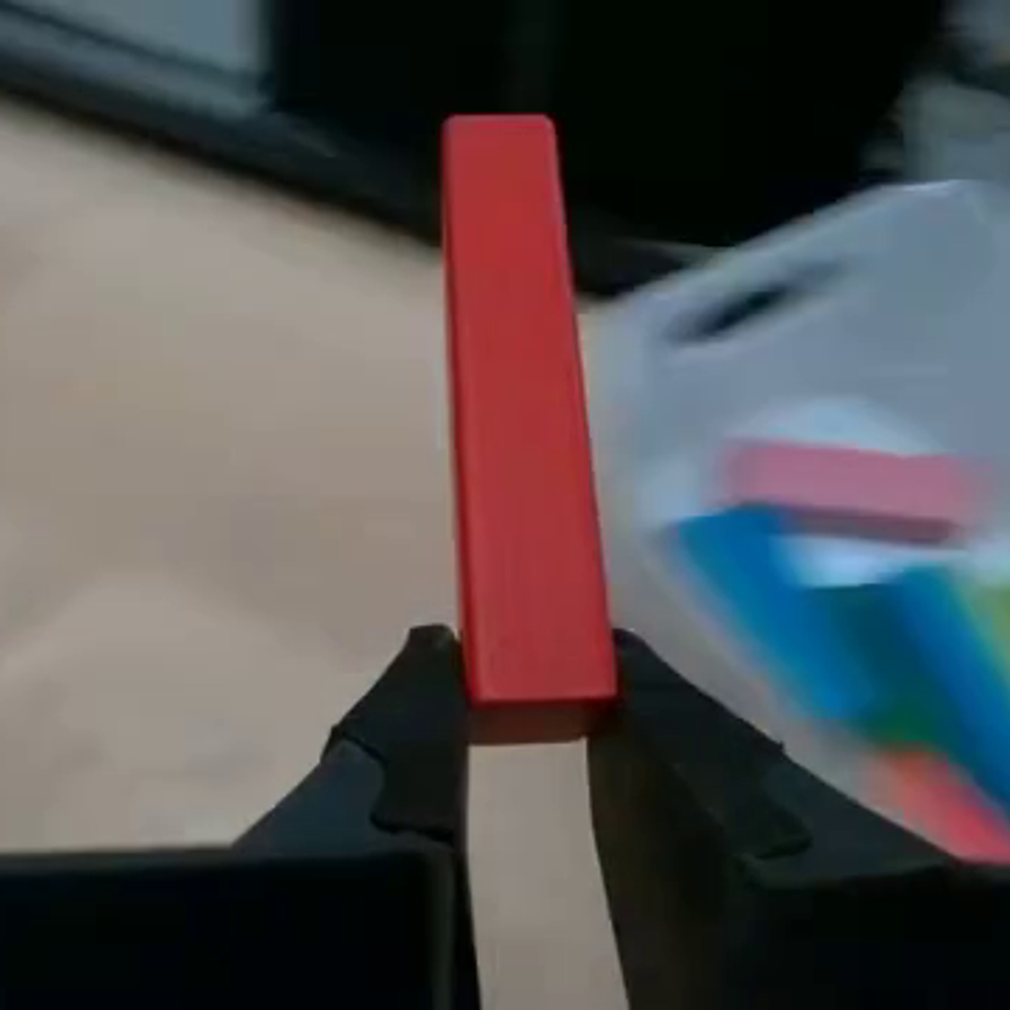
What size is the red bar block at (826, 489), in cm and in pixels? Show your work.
Physical size ≈ 7.7 cm
Endpoints: (729, 481), (980, 503)
Size in pixels = √((980 - 729)² + (503 - 481)²) = 252 px
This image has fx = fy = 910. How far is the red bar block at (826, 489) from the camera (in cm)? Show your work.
Depth = focal length × physical size / size in pixels = 910 × 7.7 / 252 = 27.8 cm
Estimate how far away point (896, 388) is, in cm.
29.8
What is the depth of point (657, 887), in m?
0.077
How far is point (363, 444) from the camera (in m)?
0.291
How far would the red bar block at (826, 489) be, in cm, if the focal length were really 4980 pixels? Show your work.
Depth = focal length × physical size / size in pixels = 4980 × 7.7 / 252 = 152.2 cm
